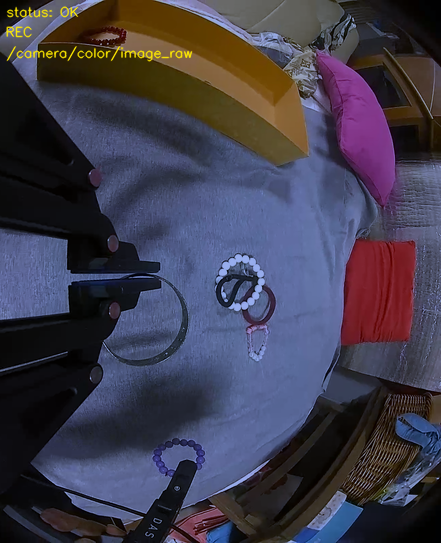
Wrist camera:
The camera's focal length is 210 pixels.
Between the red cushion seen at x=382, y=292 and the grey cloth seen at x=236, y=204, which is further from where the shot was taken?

The red cushion is farther.

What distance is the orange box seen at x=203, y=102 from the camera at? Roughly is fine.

It's about 17 centimetres away.

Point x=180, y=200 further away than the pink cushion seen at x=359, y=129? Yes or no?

No.

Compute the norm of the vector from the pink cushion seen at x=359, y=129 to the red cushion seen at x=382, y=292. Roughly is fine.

Roughly 57 centimetres in a straight line.

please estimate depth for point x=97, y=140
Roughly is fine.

14 centimetres, roughly.

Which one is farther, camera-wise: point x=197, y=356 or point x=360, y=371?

It's point x=360, y=371.

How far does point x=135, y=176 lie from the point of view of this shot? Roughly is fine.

It's roughly 17 centimetres from the lens.

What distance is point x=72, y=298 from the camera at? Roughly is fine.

7 centimetres from the camera.

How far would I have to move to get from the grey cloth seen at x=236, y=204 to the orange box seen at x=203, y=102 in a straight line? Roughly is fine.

The distance is about 13 centimetres.

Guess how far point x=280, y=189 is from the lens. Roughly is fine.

Approximately 30 centimetres.

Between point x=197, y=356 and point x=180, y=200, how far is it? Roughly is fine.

17 centimetres or so.

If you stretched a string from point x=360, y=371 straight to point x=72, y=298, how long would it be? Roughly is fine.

Best guess: 108 centimetres.

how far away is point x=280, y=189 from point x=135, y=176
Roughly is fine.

Best guess: 22 centimetres.

